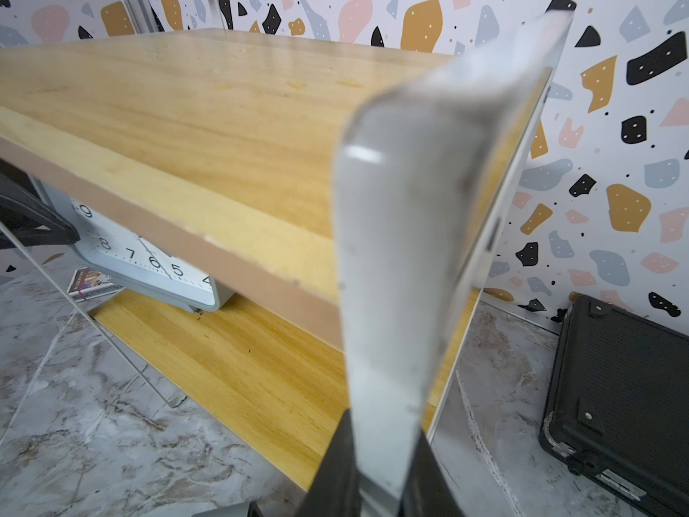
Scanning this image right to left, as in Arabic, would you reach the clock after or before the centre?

after

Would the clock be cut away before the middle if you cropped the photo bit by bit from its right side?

no

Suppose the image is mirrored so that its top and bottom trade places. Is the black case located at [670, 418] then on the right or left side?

right

